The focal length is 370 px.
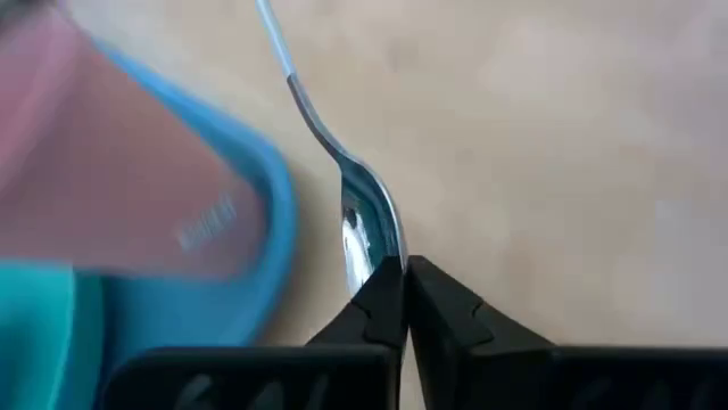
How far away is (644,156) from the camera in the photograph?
129mm

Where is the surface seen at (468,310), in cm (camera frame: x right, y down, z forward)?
(2.0, 2.0, 7.0)

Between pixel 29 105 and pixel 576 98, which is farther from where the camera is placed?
pixel 576 98

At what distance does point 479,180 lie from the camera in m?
0.15

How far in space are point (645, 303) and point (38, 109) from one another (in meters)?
0.17

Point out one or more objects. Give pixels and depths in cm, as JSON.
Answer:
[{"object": "metal spoon", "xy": [364, 222], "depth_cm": 11.8}]

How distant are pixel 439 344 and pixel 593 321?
3.06 inches

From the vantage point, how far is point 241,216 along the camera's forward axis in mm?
151

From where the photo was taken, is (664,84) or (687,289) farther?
(664,84)

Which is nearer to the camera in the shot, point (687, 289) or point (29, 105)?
point (29, 105)

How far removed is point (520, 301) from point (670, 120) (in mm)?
84

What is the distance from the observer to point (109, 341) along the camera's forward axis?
18.8 centimetres

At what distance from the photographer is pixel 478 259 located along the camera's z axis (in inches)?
5.52

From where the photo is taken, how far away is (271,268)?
0.498 feet

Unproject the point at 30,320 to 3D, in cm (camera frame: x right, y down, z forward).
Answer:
(-21.7, 7.4, 23.5)

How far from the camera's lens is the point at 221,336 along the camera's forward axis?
17.4 centimetres

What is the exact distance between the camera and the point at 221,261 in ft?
0.49

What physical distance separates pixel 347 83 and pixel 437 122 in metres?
0.06
